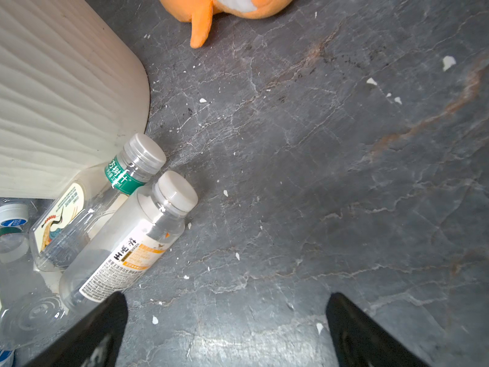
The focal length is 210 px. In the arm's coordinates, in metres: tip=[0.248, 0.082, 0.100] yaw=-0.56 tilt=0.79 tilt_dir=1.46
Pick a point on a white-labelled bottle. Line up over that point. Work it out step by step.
White-labelled bottle: pixel (144, 227)
Spot straight below the gripper: (268, 269)
Offset right in the picture ~ -0.090 m
Offset up in the picture ~ 0.034 m
Picture right, in the arm's axes = (cos(yaw), sin(yaw)) = (cos(-0.56), sin(-0.56)) = (0.847, -0.531)
Picture up, in the arm's axes = (-sin(yaw), cos(yaw)) = (0.531, 0.847)
Move = offset right * picture right + offset up * picture up = -0.090 * (0.847, -0.531) + 0.034 * (0.531, 0.847) = (-0.058, 0.077) m
Target = tip + move = (0.248, 0.082) + (-0.058, 0.077) = (0.190, 0.159) m
Length of the move = sqrt((-0.058)**2 + 0.077**2) = 0.096 m
Lined up already (within 0.02 m)? 0.096 >= 0.02, so no
